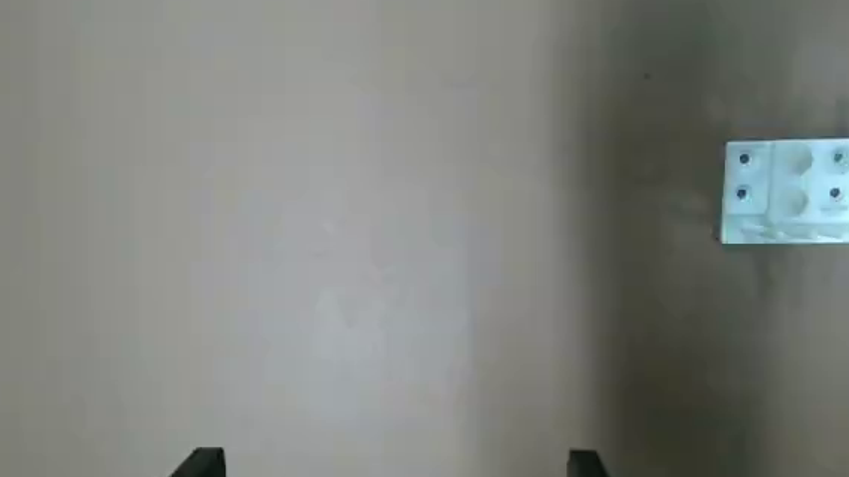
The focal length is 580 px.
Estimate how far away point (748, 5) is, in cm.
53.5
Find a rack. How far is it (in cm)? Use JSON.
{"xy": [815, 193], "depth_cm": 51.1}
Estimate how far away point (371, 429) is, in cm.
64.4
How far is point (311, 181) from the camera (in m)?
0.595
